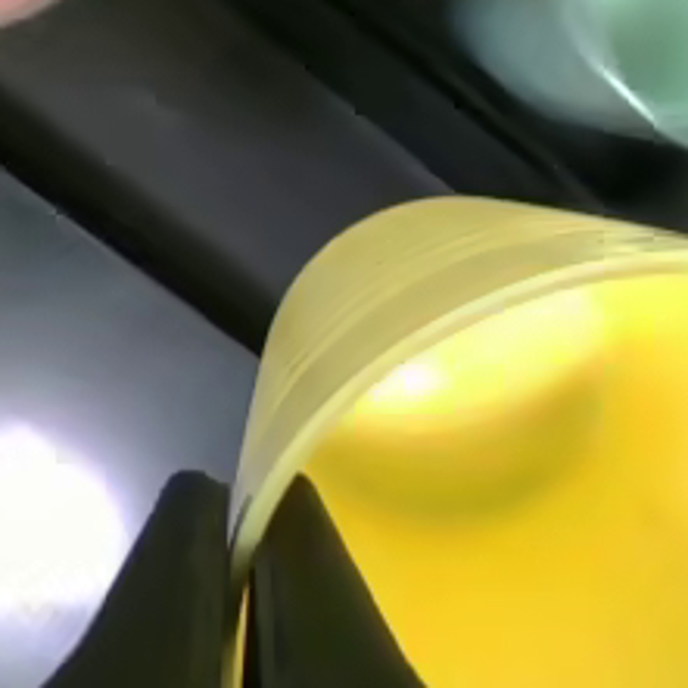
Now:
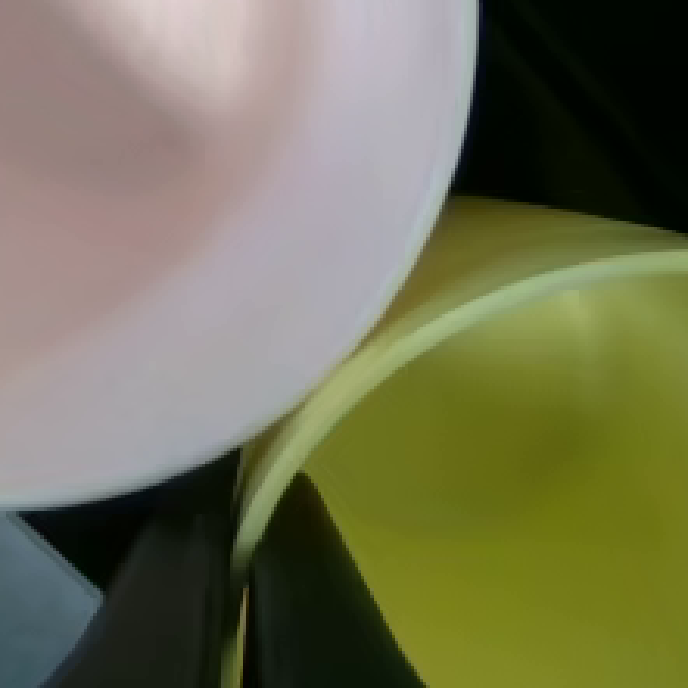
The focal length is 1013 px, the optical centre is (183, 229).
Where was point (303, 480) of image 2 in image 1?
on the gripper
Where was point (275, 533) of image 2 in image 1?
on the gripper
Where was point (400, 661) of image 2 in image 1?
on the gripper
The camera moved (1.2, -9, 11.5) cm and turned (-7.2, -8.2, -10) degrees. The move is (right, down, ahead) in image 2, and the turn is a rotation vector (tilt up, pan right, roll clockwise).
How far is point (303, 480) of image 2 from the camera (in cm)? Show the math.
Match in image 1: it moves with the camera, so can't triangulate
Depth ≈ 9.3 cm
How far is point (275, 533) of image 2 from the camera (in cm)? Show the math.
Match in image 1: it moves with the camera, so can't triangulate
Depth ≈ 8.6 cm
